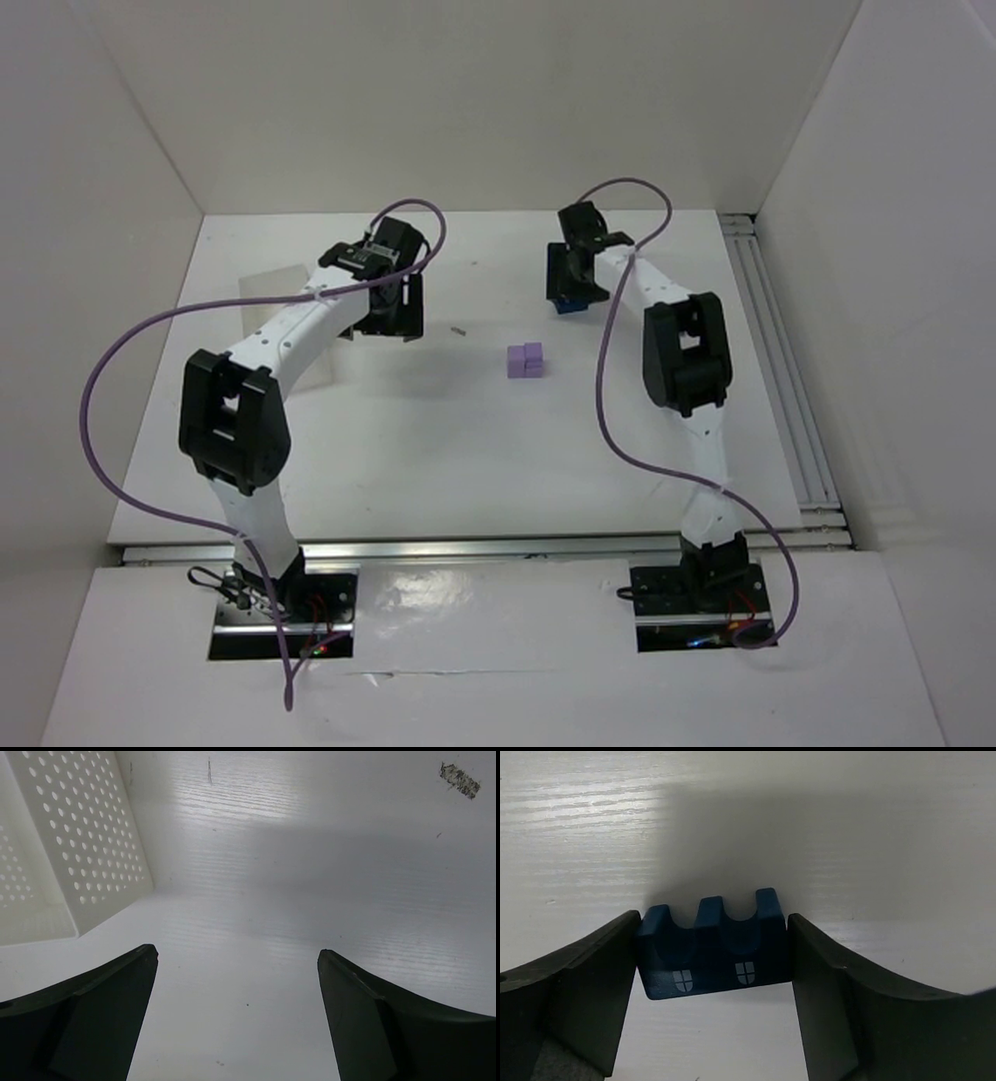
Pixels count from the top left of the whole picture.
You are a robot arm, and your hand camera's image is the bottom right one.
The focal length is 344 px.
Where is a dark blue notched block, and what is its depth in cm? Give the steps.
Location: (714, 946)
Edges: (637, 955), (786, 933)
Apparent size = √((786 - 637)² + (955 - 933)²) = 151 px
True size ≈ 5.7 cm
Depth = focal length × true size / apparent size = 344 × 5.7 / 151 = 13.0 cm
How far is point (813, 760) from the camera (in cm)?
13.3
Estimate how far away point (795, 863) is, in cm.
14.7
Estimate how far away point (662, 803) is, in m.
0.141
